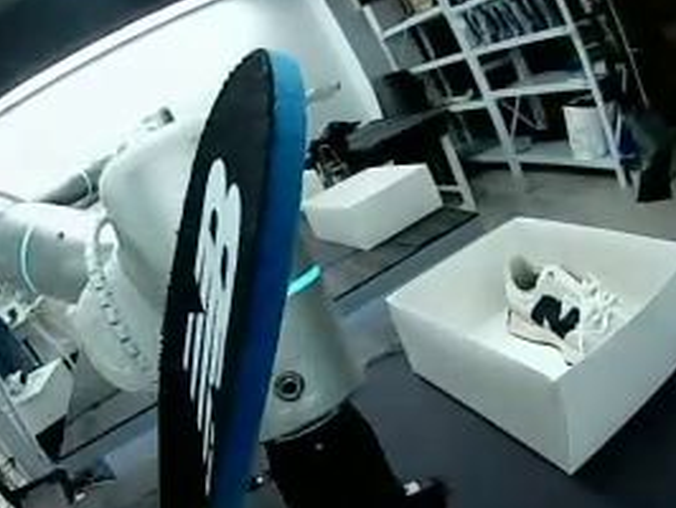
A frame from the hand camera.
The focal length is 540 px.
1. distance from camera to point (570, 265)? No need to be exact.
The camera depth at point (570, 265) is 79 centimeters.
2. Does the gap between the lens and point (186, 21) exceed 1100 centimeters?
No
3. What's the camera's distance to point (420, 140)? No need to be exact.
The picture puts point (420, 140) at a depth of 367 centimeters.
4. I need to know: is point (74, 194) nearer the camera than point (367, 349) is?
No
5. Please report the distance between the lens and point (583, 318). No need to be exact.
Point (583, 318) sits 69 centimeters from the camera.
